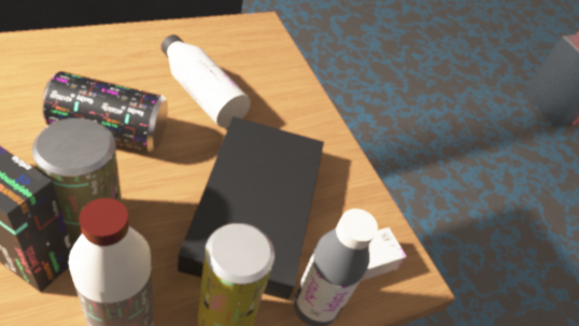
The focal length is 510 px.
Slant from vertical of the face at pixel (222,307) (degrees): 0
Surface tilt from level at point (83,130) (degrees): 0
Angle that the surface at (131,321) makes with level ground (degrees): 90
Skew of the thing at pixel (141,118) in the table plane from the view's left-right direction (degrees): 8
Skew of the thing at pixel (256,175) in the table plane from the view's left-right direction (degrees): 79
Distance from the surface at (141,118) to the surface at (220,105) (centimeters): 9.9
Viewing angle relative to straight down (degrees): 42
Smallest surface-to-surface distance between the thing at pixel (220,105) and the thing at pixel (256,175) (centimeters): 1.1
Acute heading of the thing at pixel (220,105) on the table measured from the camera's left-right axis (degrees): 51
